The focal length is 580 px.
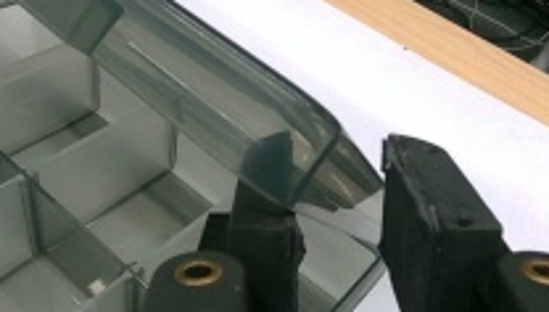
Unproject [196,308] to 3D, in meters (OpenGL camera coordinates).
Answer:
(-0.009, -0.017, -0.064)

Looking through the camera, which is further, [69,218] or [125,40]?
[69,218]

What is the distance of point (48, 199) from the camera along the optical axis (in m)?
0.174

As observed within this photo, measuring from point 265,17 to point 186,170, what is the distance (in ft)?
0.469

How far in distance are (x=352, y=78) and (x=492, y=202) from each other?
0.336 ft

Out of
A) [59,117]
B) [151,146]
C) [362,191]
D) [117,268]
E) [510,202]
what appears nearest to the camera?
[362,191]

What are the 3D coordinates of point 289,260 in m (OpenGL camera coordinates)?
(0.002, -0.014, -0.078)

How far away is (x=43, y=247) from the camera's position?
19.8 cm

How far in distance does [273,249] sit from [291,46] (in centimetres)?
26.3

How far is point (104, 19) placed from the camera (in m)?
0.119

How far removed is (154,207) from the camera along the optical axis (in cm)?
22.8

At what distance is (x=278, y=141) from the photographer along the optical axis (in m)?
0.088

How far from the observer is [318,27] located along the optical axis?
35.0 centimetres

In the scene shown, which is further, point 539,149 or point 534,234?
point 539,149

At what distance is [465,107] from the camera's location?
0.316 meters

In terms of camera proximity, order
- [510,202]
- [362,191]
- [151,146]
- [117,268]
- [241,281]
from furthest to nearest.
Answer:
[510,202] > [151,146] > [117,268] > [362,191] > [241,281]

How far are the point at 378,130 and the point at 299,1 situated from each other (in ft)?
0.404

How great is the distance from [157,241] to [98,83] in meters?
0.079

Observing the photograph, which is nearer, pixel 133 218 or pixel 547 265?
pixel 547 265

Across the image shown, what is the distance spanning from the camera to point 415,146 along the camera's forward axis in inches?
3.95

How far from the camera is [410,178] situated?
0.290 ft

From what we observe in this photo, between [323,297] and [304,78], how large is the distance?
5.43 inches

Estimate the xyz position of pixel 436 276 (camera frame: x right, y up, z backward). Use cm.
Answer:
(2.1, -1.6, -7.5)
